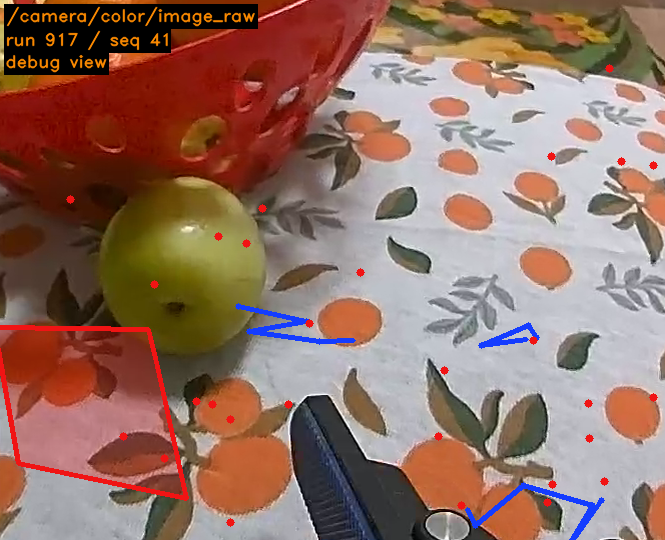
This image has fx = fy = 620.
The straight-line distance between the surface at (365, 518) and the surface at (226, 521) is 7.7 centimetres.
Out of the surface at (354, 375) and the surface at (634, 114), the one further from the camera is the surface at (634, 114).
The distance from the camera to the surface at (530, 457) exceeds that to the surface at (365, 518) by 8.1 centimetres.
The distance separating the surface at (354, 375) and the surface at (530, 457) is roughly 6.0 centimetres.
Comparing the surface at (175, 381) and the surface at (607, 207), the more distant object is the surface at (607, 207).
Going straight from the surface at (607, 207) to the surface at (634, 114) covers 10.0 centimetres.
